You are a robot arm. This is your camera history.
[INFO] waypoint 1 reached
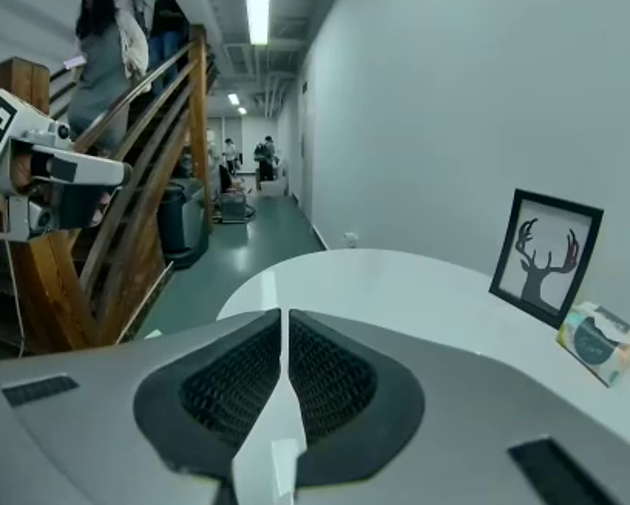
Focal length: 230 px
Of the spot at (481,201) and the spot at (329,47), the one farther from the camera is the spot at (329,47).
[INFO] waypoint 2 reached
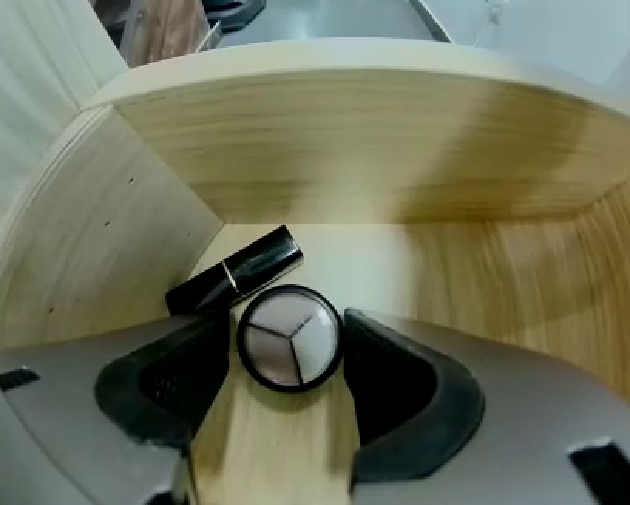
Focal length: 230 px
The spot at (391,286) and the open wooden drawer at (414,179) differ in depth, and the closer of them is the open wooden drawer at (414,179).
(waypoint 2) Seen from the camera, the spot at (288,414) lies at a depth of 0.1 m.
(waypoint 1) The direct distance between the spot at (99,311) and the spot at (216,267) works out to 1.0 m.
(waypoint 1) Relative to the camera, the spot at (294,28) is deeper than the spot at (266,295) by 1.6 m.
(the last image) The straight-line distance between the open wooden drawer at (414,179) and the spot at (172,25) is 1.2 m.
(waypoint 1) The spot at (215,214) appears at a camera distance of 2.8 m.
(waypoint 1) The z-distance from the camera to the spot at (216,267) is 1.9 m.
